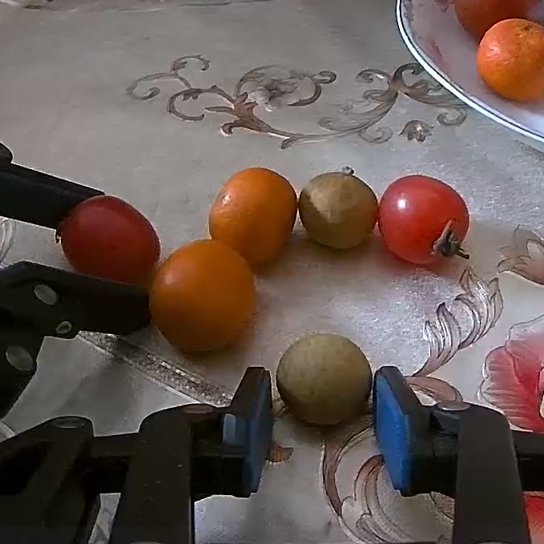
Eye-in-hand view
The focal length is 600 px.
As far as I can tell, the round brown fruit at 336,203 is 0.192 meters from the camera.
Measured across, the round brown fruit at 336,203 comes to 0.027 meters.
